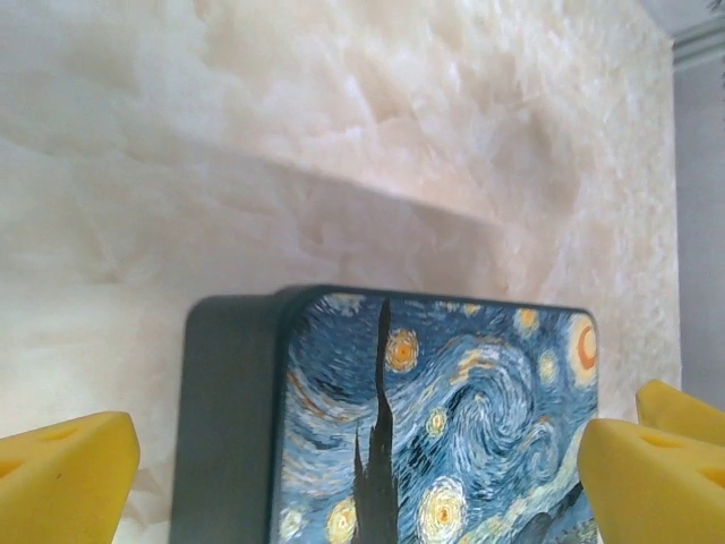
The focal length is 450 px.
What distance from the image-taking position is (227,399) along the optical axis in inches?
4.93

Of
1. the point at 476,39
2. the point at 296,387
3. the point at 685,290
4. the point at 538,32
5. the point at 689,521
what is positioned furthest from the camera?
the point at 685,290

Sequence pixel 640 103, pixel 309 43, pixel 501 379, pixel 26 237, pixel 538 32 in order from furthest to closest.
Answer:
pixel 640 103 > pixel 538 32 > pixel 309 43 > pixel 501 379 > pixel 26 237

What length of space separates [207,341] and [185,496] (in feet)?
0.177

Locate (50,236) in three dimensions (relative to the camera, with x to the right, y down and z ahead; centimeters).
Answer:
(-9.6, -1.2, 13.9)

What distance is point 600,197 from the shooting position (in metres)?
0.404

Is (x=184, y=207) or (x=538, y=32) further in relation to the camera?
(x=538, y=32)

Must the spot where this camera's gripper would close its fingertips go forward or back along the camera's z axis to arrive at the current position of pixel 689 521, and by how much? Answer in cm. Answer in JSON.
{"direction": "back", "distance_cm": 2.8}

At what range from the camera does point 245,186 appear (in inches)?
7.15

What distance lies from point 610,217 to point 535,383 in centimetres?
31.1

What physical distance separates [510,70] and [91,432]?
1.094ft

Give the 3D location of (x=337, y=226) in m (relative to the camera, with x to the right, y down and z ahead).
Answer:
(-0.008, -0.023, 0.211)

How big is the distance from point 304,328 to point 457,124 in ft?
0.688

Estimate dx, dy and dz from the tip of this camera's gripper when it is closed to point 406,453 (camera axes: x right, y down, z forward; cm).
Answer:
(1.4, 1.7, 3.4)

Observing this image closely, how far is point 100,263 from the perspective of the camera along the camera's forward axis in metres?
0.147

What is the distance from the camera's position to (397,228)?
0.236 metres

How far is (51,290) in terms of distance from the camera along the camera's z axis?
138 mm

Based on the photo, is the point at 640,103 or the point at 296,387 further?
the point at 640,103

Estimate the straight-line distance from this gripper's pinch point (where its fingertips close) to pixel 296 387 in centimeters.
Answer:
2.1

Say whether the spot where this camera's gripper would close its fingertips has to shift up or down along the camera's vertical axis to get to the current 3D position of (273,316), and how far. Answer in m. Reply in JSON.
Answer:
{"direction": "up", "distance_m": 0.024}

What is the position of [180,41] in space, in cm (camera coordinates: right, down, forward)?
(-6.6, -8.9, 16.7)

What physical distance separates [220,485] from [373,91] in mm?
193

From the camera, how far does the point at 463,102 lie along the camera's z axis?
27.8cm

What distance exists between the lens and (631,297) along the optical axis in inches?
17.38

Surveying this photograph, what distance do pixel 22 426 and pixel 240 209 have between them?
10.2 centimetres

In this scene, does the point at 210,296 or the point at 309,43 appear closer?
the point at 210,296

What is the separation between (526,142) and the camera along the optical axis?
324 millimetres
